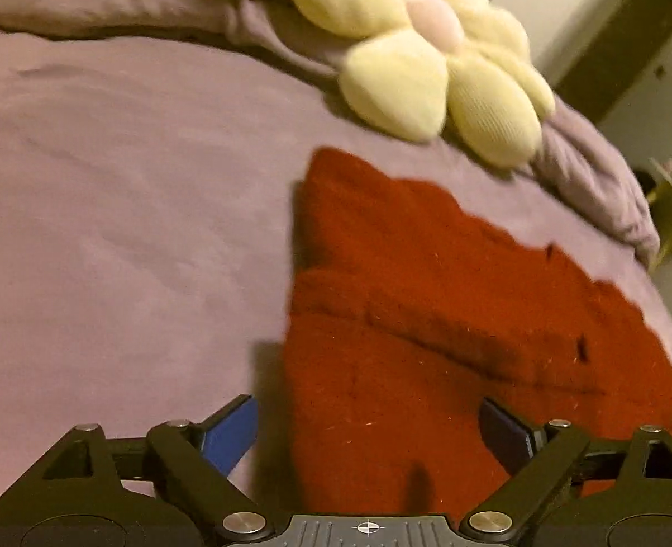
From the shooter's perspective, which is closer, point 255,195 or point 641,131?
point 255,195

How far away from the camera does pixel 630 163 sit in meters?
2.261

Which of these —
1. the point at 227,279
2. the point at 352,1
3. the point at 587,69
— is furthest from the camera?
the point at 587,69

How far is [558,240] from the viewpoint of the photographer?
0.555 m

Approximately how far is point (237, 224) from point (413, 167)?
269 mm

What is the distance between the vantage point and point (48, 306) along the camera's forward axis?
17.5 cm

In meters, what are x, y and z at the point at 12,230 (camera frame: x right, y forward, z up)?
(-0.189, 0.189, 0.028)

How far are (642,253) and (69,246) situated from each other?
988 mm

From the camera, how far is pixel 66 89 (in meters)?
0.292

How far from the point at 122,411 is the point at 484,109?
583mm

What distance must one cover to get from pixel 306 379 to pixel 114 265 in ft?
0.432

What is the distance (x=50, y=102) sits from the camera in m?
0.273

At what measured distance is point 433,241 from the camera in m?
0.309

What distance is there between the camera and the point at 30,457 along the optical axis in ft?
0.411

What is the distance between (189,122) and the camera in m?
0.337

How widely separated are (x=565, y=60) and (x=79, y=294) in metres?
4.170

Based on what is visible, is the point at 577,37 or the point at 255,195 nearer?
the point at 255,195

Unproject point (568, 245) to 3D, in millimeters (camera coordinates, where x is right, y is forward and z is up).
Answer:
(348, 561, 47)

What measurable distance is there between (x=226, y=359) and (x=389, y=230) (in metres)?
0.146

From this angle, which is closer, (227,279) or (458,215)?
(227,279)

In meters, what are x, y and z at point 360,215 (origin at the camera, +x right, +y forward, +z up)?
(0.017, 0.291, 0.041)

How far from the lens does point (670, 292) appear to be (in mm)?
1749

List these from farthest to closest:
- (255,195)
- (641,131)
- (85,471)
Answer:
(641,131)
(255,195)
(85,471)
